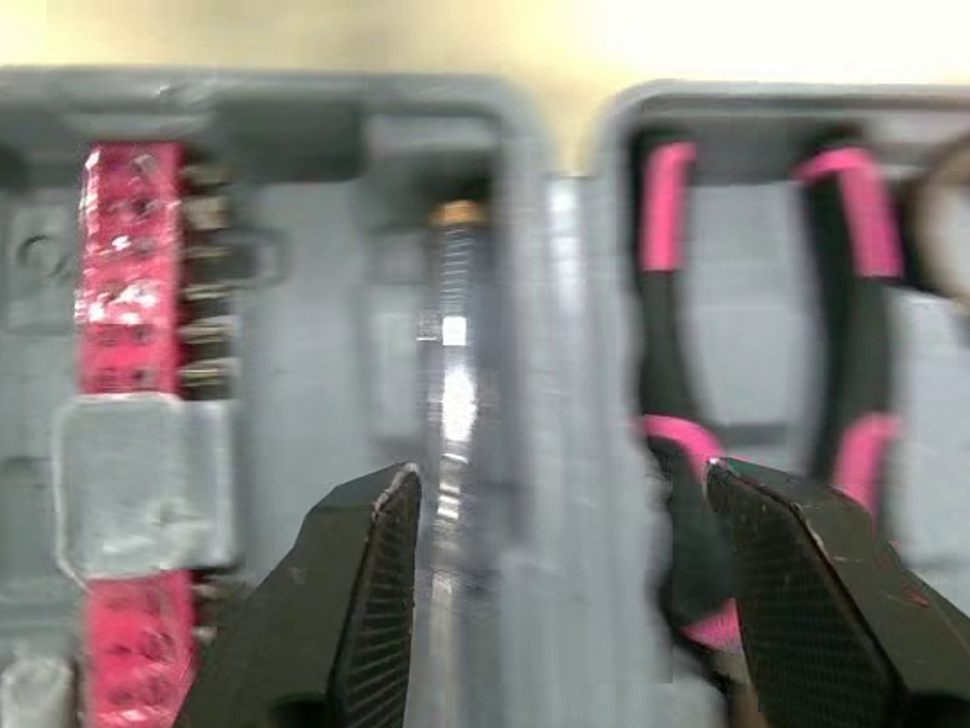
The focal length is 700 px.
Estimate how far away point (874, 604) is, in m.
0.06
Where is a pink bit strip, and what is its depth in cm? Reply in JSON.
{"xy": [864, 187], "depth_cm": 13.7}
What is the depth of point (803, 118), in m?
0.14
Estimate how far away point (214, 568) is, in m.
0.12
